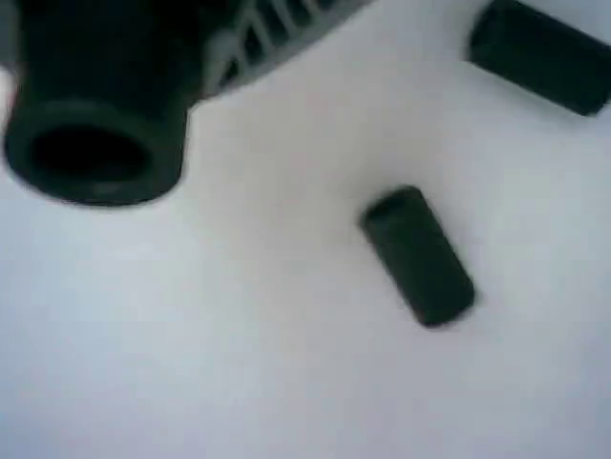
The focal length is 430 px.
what is distance of pixel (528, 372) to the camera

238 mm

distance from camera to pixel (233, 352)?

234 mm

depth of pixel (551, 306)

254 mm

